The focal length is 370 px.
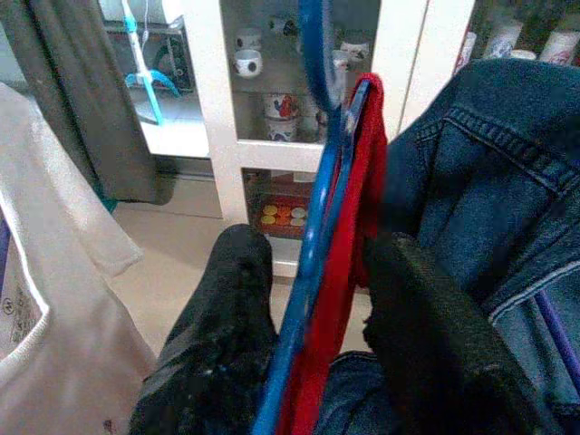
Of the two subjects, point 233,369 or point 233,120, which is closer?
point 233,369

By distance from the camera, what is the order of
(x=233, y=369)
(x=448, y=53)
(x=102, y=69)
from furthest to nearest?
1. (x=102, y=69)
2. (x=448, y=53)
3. (x=233, y=369)

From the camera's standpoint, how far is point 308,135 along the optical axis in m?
0.836

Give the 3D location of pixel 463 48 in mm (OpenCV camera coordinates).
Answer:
(268, -251, 556)

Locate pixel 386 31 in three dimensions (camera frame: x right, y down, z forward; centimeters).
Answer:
(13.8, -25.6, 51.4)

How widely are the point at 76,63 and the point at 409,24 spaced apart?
2.492 feet

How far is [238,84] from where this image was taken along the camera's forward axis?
67.7cm

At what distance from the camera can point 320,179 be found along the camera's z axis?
6.8 cm

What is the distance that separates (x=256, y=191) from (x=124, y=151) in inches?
17.35

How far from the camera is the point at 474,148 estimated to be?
0.203 metres

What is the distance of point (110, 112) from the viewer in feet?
3.098

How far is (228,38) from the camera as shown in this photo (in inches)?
23.69

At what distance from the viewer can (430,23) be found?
49.7 cm

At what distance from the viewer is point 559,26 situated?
0.596m

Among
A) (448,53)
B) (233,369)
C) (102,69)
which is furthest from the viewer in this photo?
(102,69)

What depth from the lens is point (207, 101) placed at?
64.7 cm

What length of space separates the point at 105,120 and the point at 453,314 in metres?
1.063

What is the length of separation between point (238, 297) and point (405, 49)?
1.800 ft

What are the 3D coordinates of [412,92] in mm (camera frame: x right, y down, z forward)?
(194, -187, 571)

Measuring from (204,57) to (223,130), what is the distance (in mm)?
139

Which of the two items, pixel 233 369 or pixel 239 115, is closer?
pixel 233 369

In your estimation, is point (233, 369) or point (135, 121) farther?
point (135, 121)
